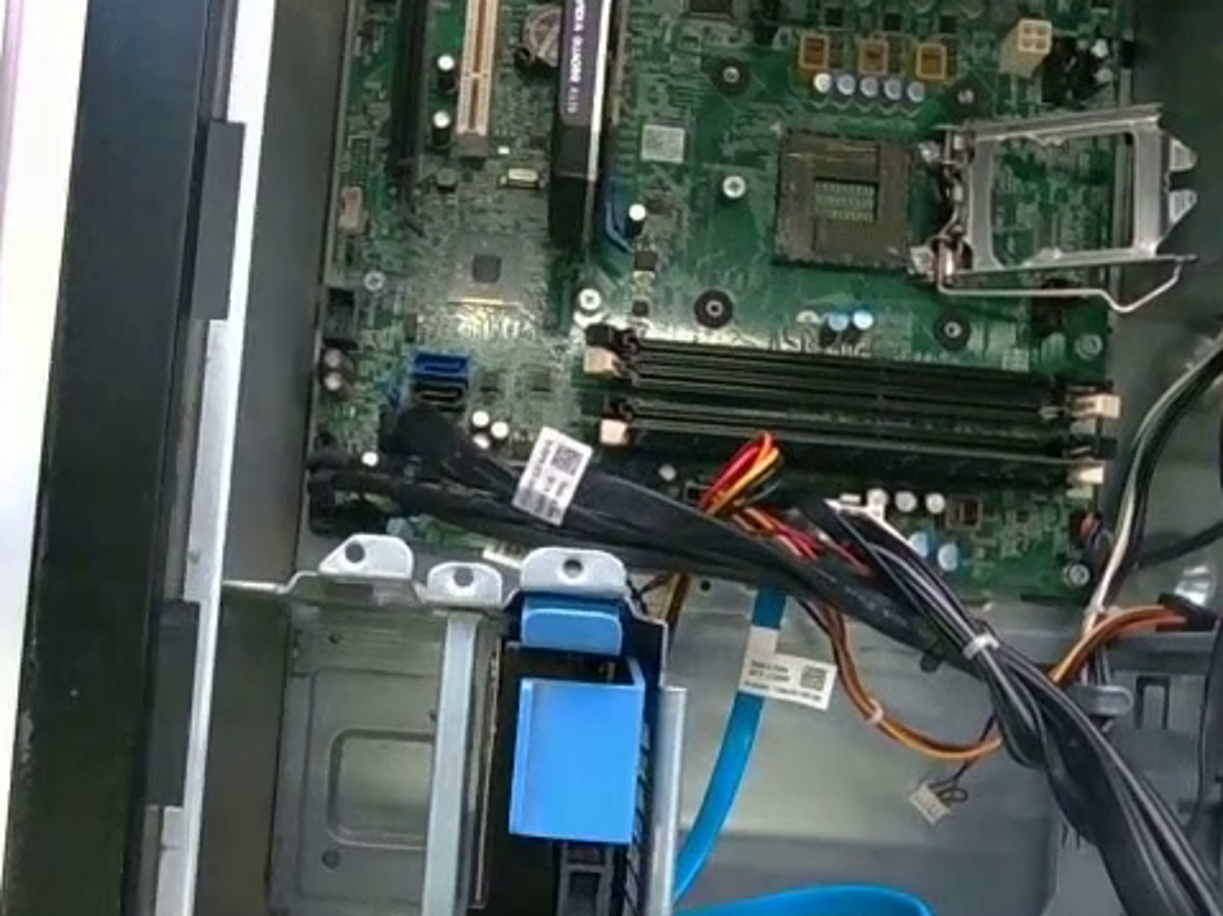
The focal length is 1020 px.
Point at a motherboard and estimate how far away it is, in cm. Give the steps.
Position in the image: (648, 208)
Opposite edges: (332, 236), (1098, 287)
Apparent size = sqrt((1098 - 332)**2 + (287 - 236)**2) = 768 px
Real size ~ 23.6 cm
Depth = focal length * real size / apparent size = 1020 * 23.6 / 768 = 31.3 cm
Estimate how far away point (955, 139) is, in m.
0.313
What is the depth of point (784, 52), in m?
0.318
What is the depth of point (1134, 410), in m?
0.324
